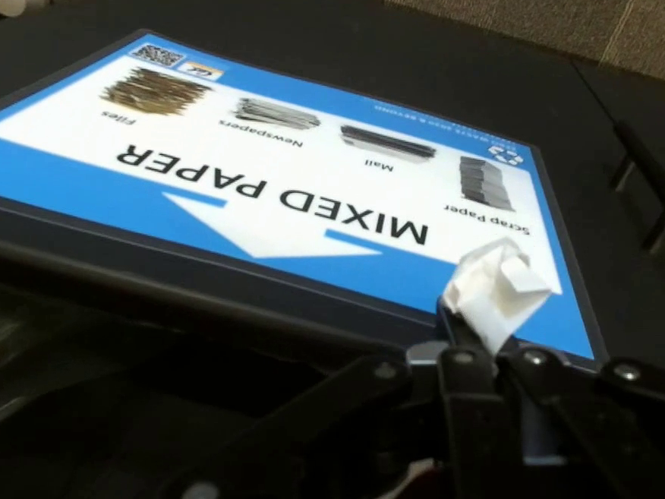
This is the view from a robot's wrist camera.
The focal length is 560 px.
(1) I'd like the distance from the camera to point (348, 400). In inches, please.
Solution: ~4.3 inches
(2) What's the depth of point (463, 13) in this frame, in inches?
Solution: ~29.3 inches
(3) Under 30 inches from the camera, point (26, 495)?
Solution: yes
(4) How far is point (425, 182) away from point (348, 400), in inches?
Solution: ~8.1 inches
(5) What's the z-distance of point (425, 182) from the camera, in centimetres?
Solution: ~29.7 centimetres
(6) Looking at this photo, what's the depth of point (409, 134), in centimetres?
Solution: ~34.3 centimetres
